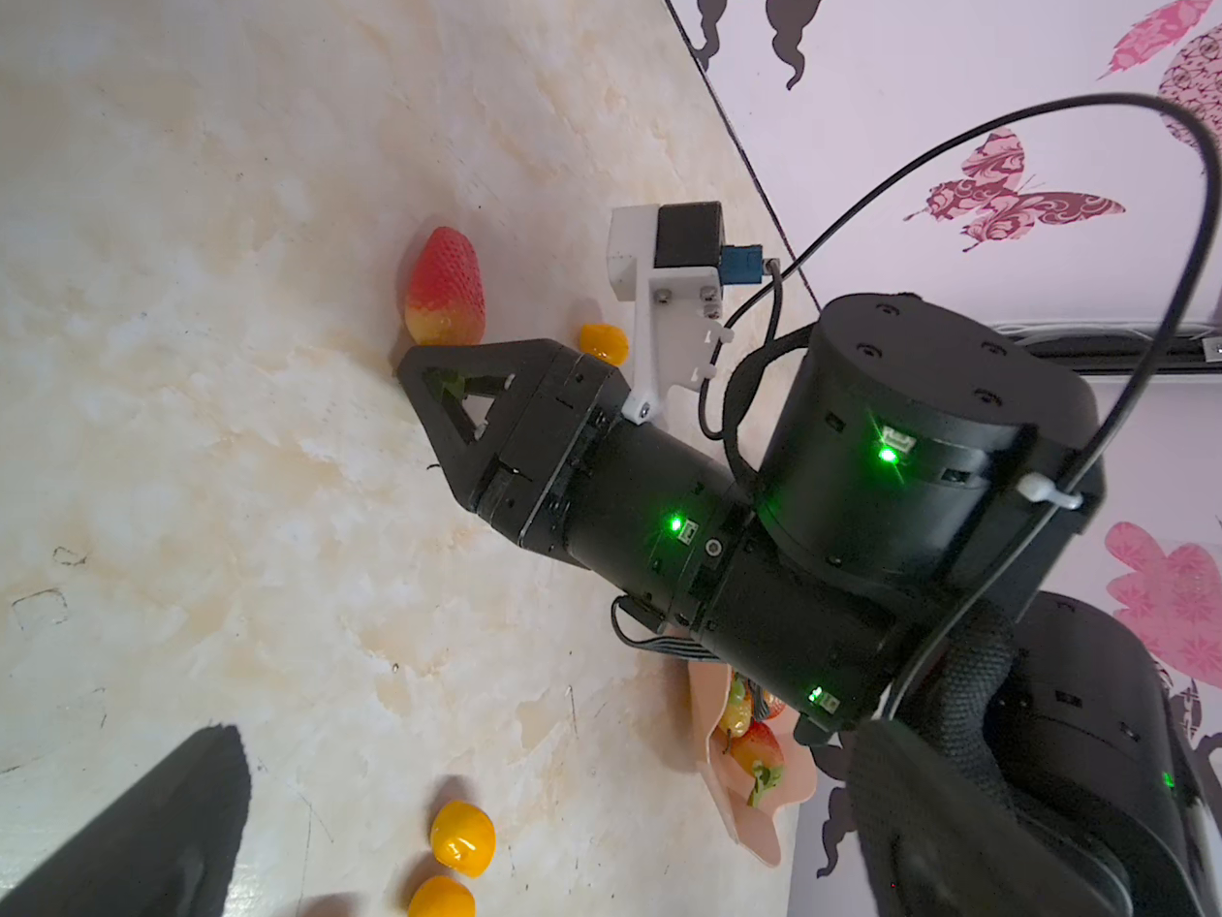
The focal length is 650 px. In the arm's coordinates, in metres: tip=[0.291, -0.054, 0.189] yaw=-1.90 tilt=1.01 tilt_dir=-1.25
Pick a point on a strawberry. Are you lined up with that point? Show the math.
Strawberry: at (446, 310)
Where the gripper would land if lowered vertically: (104, 597)
Gap right in the image ≈ 0.113 m
Gap up in the image ≈ 0.098 m
Image right, in the arm's axes = (cos(yaw), sin(yaw)) = (cos(-1.90), sin(-1.90)) = (-0.323, -0.946)
Image up, in the arm's axes = (-sin(yaw), cos(yaw)) = (0.946, -0.323)
Move = gap right × image right + gap up × image up = 0.113 × (-0.323, -0.946) + 0.098 × (0.946, -0.323) = (0.056, -0.139) m
Goal = tip + move = (0.291, -0.054) + (0.056, -0.139) = (0.347, -0.193) m
Length of the move = √(0.056² + (-0.139)²) = 0.150 m
Lined up (within 0.02 m)? 0.150 ≥ 0.02, so no
